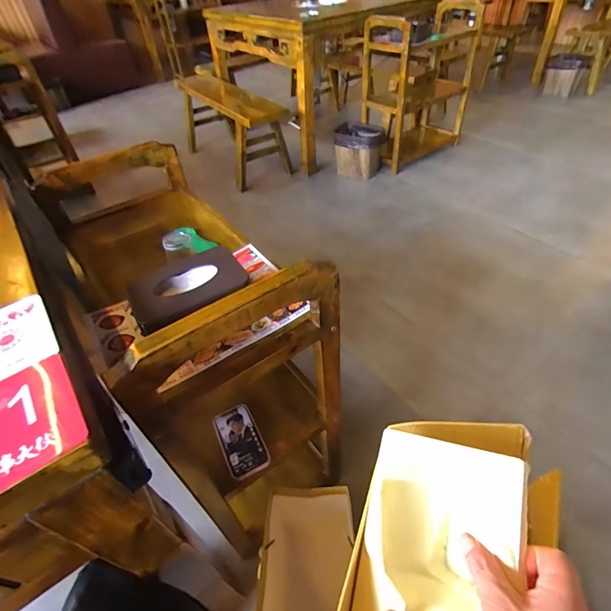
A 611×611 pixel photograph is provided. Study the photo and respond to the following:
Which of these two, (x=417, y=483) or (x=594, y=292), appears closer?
(x=417, y=483)

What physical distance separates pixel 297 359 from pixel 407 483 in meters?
0.526

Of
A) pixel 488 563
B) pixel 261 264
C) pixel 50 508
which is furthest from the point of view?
pixel 261 264

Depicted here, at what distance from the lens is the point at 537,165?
1912 mm

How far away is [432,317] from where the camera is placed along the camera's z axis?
130.6 centimetres

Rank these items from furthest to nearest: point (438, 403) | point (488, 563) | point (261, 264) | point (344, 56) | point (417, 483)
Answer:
1. point (344, 56)
2. point (438, 403)
3. point (261, 264)
4. point (417, 483)
5. point (488, 563)

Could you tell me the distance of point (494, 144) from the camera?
207.7 centimetres

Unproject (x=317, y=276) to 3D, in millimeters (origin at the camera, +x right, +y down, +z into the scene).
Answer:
(15, -37, 468)

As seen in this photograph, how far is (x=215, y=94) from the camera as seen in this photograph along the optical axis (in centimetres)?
224.4

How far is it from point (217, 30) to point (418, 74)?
115.1cm

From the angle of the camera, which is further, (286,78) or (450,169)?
(286,78)

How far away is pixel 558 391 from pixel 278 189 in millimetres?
1519

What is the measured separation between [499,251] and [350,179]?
839 millimetres

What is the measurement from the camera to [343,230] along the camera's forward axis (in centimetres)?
167.4

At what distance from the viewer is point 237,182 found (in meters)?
1.941

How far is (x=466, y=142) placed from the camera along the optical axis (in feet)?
6.988

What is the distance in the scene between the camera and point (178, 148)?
218.4cm

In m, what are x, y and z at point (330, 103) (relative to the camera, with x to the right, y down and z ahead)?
(0.171, -1.386, 2.570)

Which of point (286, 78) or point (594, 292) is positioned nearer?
point (594, 292)

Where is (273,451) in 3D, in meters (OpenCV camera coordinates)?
(-0.059, 0.265, 0.681)

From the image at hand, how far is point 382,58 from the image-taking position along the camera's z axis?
77.36 inches

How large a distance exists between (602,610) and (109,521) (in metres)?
0.973

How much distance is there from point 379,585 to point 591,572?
772 mm
